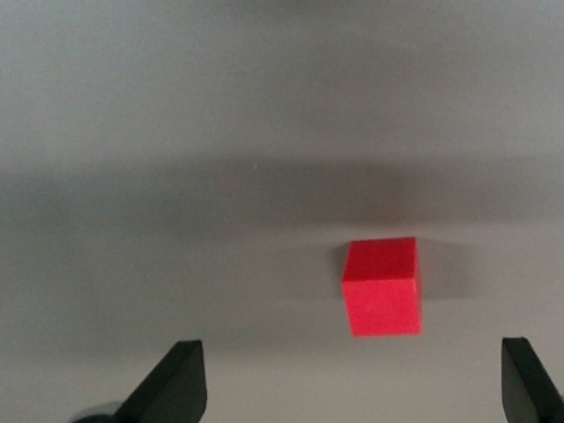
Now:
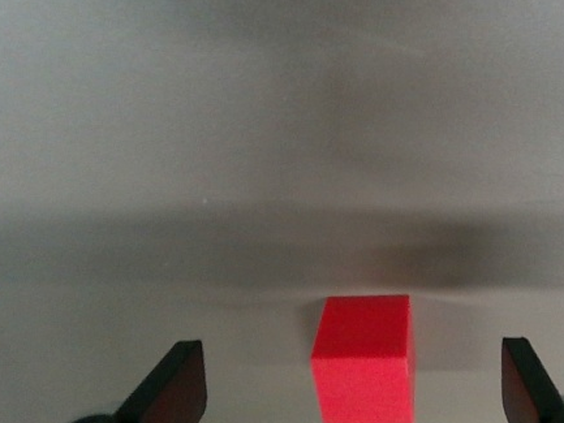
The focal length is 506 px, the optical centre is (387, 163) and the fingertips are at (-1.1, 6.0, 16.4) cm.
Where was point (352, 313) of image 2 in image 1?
[372, 251]
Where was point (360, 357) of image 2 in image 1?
[379, 282]
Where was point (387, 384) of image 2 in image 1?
[401, 306]
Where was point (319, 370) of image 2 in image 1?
[348, 295]
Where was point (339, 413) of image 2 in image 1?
[364, 326]
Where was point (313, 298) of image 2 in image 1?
[340, 243]
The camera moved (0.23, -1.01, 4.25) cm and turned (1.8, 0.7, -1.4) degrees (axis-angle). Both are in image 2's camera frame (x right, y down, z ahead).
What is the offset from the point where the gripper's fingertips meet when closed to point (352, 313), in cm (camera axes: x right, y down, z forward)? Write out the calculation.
Same point in image 1: (372, 251)
Lens distortion: small
Corrected for the turn = (372, 251) rotated by (-1.8, -0.7, 1.4) degrees = (363, 267)
Shift in y = 267 − 313 = -46 px
Pixels from centre = 267 − 163 = 104 px
Depth = (focal length × move down − pixels from centre × move ahead) / shift = (506 × (-1.01) − 104 × 4.25) / (-46) = (-511.06 − 442) / (-46) = -953.06 / (-46) = 20.7 cm
Right of the camera = (x − centre x) × depth / focal length = (352 − 387) × 20.7 / 506 = -1.4 cm
Down from the camera = (y − centre y) × depth / focal length = (313 − 163) × 20.7 / 506 = 6.1 cm
From the fingertips = (right, down, depth) − fingertips = (-1.4, 6.1, 20.7) − (-1.1, 6.0, 16.4) = (-0.3, 0.1, 4.3) cm
Between the fingers? no
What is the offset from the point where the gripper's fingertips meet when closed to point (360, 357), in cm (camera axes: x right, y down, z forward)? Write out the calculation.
Same point in image 1: (379, 282)
Lens distortion: small
Corrected for the turn = (379, 282) rotated by (-1.8, -0.7, 1.4) degrees = (370, 299)
Shift in y = 299 − 357 = -58 px
Pixels from centre = 299 − 163 = 136 px
Depth = (focal length × move down − pixels from centre × move ahead) / shift = (506 × (-1.01) − 136 × 4.25) / (-58) = (-511.06 − 578) / (-58) = -1089.06 / (-58) = 18.8 cm
Right of the camera = (x − centre x) × depth / focal length = (360 − 387) × 18.8 / 506 = -1.0 cm
Down from the camera = (y − centre y) × depth / focal length = (357 − 163) × 18.8 / 506 = 7.2 cm
From the fingertips = (right, down, depth) − fingertips = (-1.0, 7.2, 18.8) − (-1.1, 6.0, 16.4) = (0.1, 1.2, 2.4) cm
Between the fingers? no
